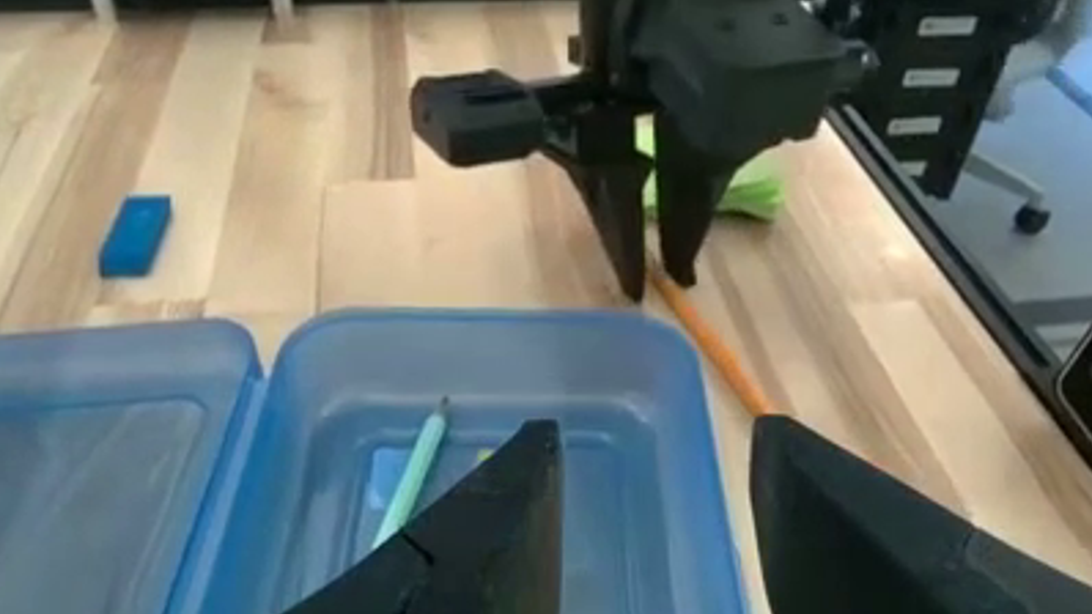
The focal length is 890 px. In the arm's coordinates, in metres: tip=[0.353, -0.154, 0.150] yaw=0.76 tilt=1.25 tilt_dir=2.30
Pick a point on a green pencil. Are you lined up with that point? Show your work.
Green pencil: pixel (434, 428)
Spot straight below the gripper: below the image
Gap right in the image: about -0.048 m
Gap up in the image: about 0.144 m
Image right, in the arm's axes = (cos(yaw), sin(yaw)) = (cos(0.76), sin(0.76)) = (0.725, 0.689)
Image up, in the arm's axes = (-sin(yaw), cos(yaw)) = (-0.689, 0.725)
Move = gap right * image right + gap up * image up = -0.048 * (0.725, 0.689) + 0.144 * (-0.689, 0.725) = (-0.134, 0.071) m
Target = tip + move = (0.353, -0.154) + (-0.134, 0.071) = (0.219, -0.083) m
Distance to move = sqrt((-0.134)^2 + 0.071^2) = 0.152 m
Lined up (within 0.02 m)? 0.152 >= 0.02, so no
